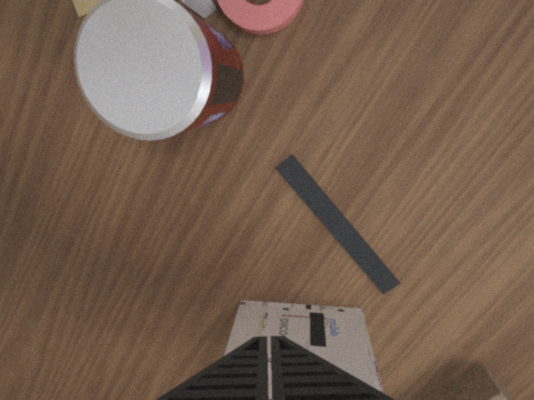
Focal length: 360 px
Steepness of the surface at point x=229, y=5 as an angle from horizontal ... 0°
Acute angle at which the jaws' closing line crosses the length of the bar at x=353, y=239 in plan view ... 50°
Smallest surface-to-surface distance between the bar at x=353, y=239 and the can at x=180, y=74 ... 5.8 centimetres
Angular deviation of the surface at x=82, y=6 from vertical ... 90°
